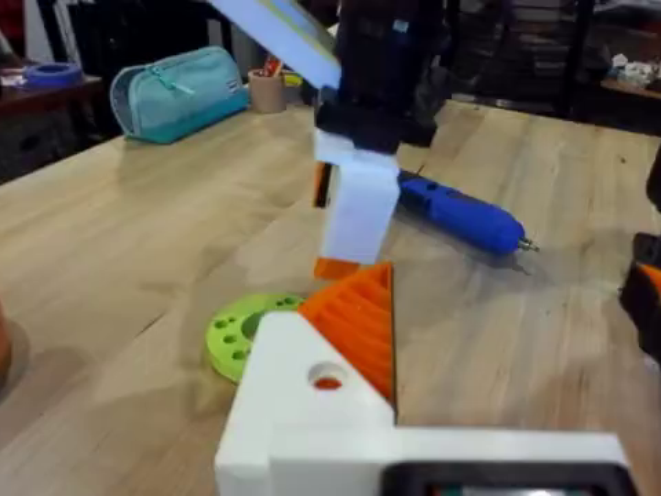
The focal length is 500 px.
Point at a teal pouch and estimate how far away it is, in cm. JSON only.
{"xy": [176, 90], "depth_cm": 71.6}
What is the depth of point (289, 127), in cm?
79.6
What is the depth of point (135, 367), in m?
0.38
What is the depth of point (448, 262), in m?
0.52
